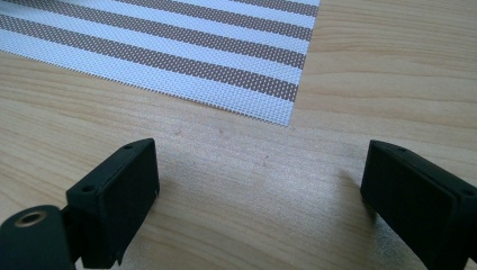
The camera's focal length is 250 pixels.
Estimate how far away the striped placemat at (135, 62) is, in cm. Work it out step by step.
True span: about 14.3 cm
Opposite edges: (46, 62), (303, 62)
Apparent span = 303 - 46 = 257 px
Depth = focal length * true span / apparent span = 250 * 14.3 / 257 = 13.9 cm
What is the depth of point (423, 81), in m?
0.13
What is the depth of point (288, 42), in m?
0.14
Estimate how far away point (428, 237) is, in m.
0.06
